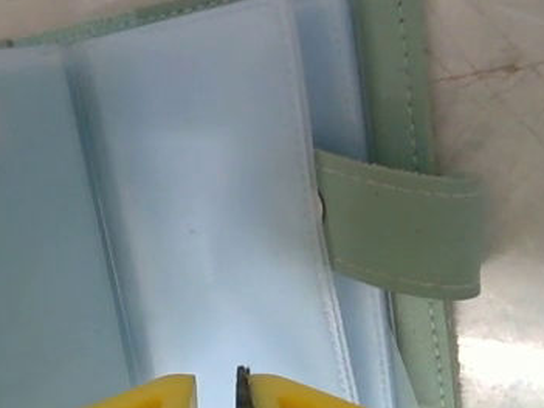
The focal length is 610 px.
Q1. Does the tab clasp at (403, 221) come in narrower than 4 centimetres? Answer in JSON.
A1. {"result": true}

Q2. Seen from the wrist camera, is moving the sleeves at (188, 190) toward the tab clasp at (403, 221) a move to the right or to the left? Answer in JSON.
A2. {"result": "right"}

